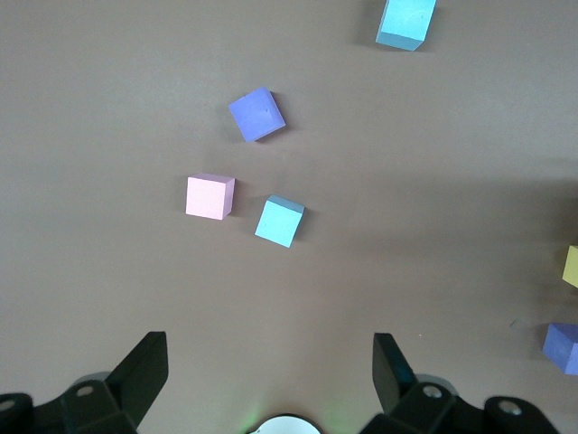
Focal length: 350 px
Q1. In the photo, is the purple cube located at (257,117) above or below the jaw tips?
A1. The purple cube located at (257,117) appears above the jaw tips in the photo.

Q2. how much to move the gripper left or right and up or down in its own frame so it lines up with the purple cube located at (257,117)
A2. It's 4.0 cm to the left and 18.3 cm up in the gripper's frame.

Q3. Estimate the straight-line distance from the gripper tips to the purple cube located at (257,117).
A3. 41.4 cm in a straight line.

